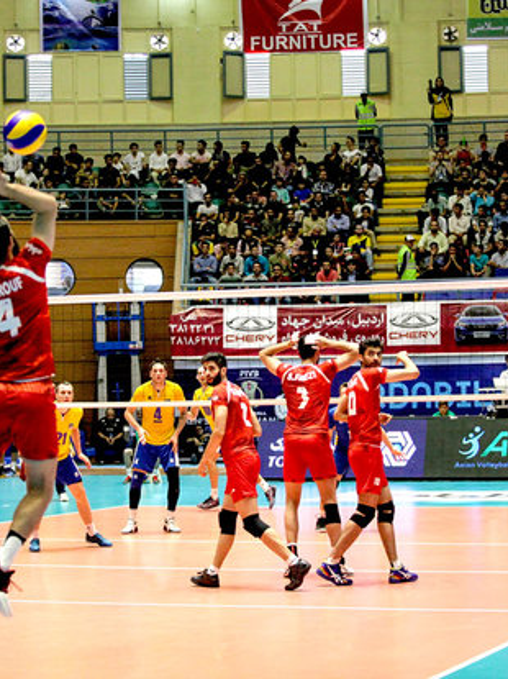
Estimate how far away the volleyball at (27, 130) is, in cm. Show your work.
Edges: (24, 109), (24, 156)
Actual span ≈ 25.0 cm
Span in the image = 156 - 109 = 47 px
Focal length ≈ 1240 px
Distance = focal length · actual span / span in the image = 1240 · 25.0 / 47 = 659.6 cm
